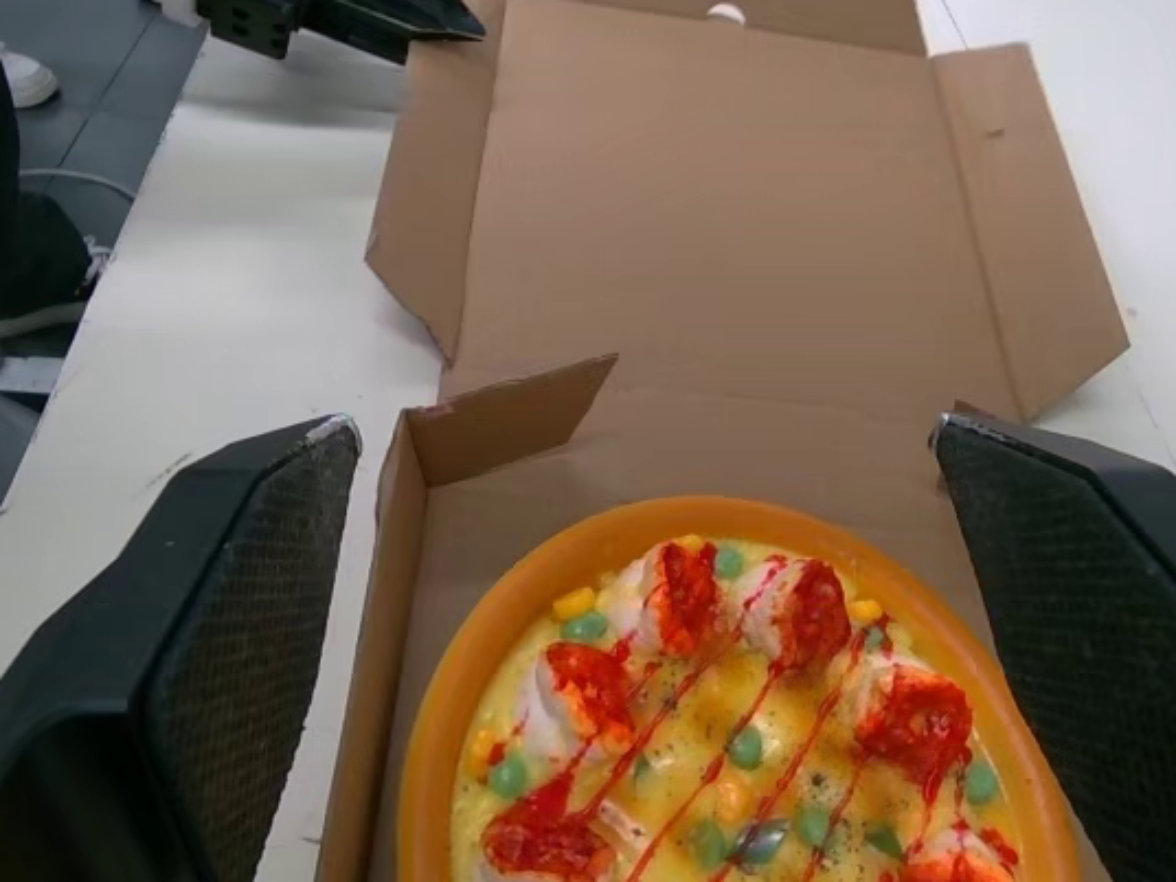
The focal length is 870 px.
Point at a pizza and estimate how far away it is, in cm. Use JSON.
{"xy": [718, 714], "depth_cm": 22.1}
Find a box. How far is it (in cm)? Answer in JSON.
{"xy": [815, 227], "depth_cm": 35.2}
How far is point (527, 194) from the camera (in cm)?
33.9
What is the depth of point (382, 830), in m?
0.204
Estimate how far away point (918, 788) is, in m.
0.214
